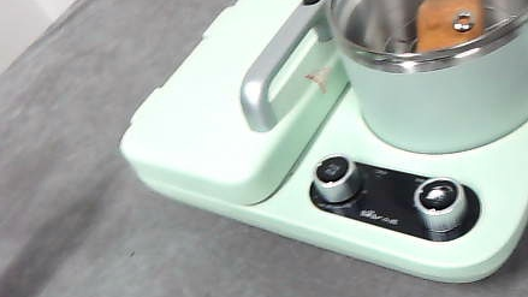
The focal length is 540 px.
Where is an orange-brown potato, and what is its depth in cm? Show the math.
Pixel: (450, 23)
Endpoints: (417, 25), (484, 10)
Size in the image = √((484 - 417)² + (25 - 10)²) = 69 px
True size ≈ 4.4 cm
Depth = focal length · true size / size in the image = 540 · 4.4 / 69 = 34.4 cm
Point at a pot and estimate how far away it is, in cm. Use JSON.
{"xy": [463, 84], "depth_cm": 34.9}
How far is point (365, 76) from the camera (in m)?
0.374
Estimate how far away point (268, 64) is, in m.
0.422
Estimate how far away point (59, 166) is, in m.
0.646
